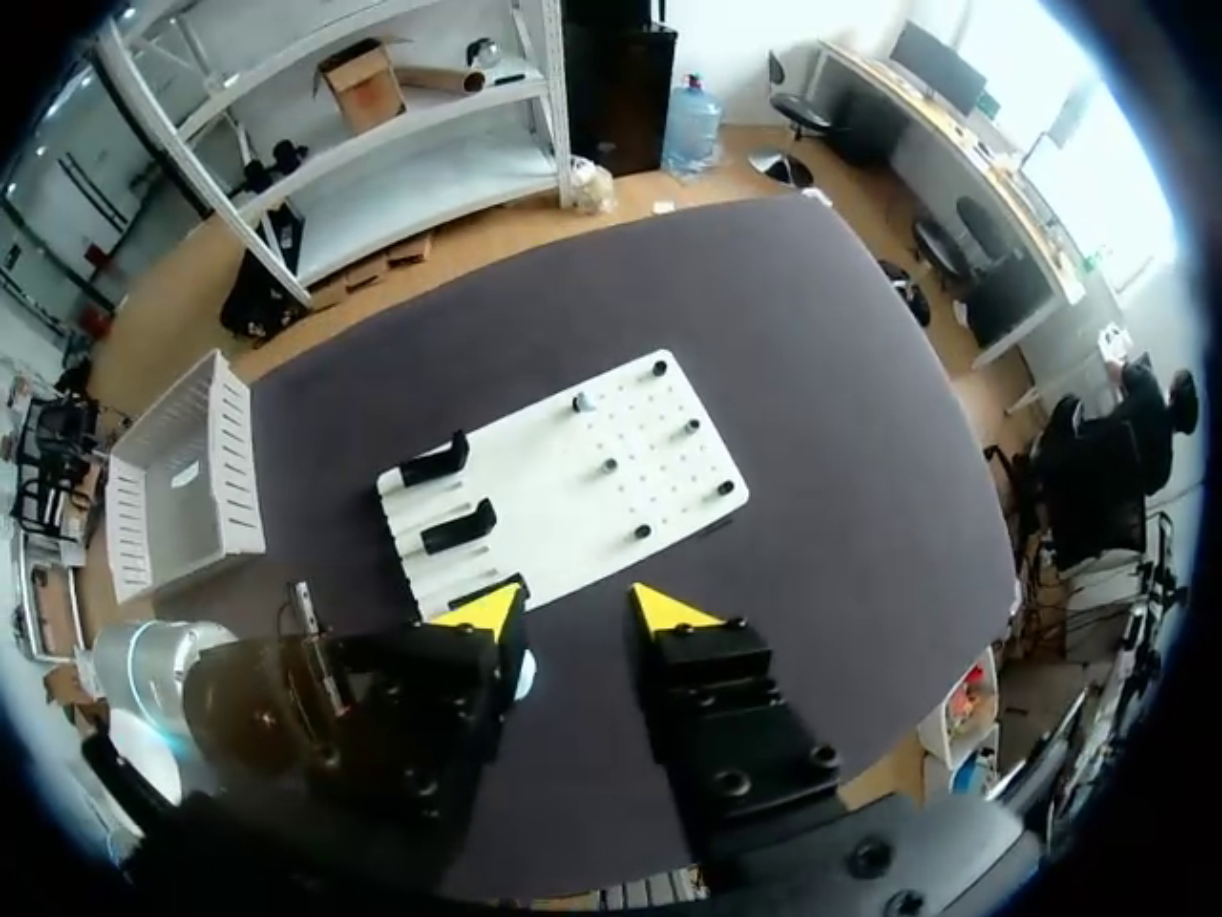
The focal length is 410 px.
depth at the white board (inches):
12.8
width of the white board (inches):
6.2
